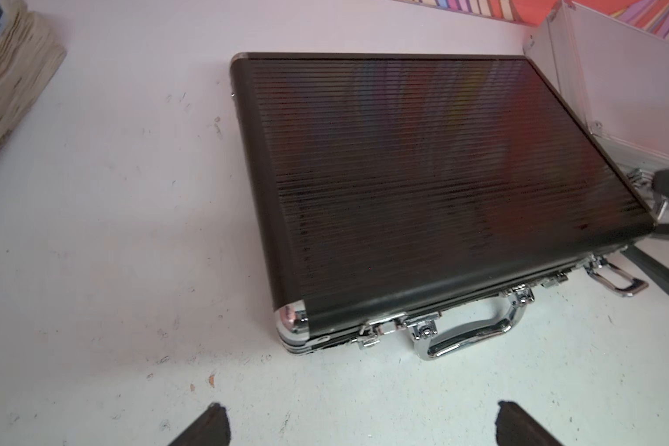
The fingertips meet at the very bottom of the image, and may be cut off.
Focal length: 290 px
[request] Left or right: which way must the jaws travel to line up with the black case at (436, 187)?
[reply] right
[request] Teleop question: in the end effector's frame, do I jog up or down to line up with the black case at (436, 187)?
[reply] up
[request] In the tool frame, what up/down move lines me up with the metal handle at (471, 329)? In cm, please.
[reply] 8.2 cm down
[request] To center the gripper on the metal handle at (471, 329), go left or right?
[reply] right
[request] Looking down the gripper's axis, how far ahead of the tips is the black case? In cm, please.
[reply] 14.9 cm
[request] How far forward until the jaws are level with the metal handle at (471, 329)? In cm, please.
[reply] 14.1 cm
